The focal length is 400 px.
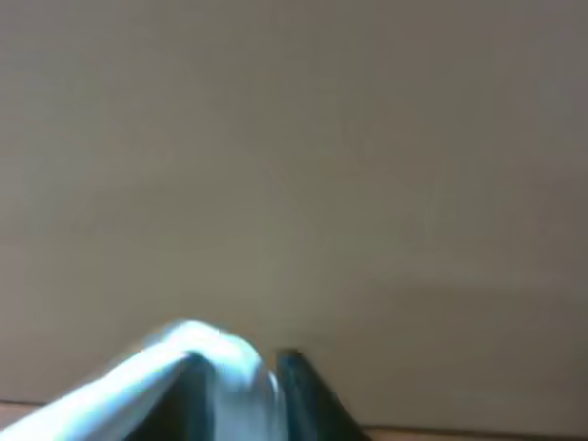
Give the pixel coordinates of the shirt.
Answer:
(199, 349)

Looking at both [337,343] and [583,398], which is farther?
[583,398]

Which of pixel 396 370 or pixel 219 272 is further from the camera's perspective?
pixel 396 370

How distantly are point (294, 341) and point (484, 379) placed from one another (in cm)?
14.7

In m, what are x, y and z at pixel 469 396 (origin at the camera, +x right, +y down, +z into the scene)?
(0.139, 0.140, 0.330)

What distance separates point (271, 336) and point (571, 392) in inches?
9.10

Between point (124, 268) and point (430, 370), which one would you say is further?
point (430, 370)

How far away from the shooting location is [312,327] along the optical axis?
10.72 inches

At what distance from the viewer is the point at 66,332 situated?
0.298m

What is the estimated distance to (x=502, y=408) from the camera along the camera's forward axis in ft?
1.125

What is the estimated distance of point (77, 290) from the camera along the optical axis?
10.13 inches

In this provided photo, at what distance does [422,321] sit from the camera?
261mm

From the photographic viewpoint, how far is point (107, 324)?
284 millimetres

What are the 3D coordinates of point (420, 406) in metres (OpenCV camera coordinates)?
(0.107, 0.158, 0.349)

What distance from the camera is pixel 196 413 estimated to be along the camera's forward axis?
65 mm

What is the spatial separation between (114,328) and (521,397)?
1.048 feet

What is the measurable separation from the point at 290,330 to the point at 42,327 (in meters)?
0.197

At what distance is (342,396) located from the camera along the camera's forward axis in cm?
34.4
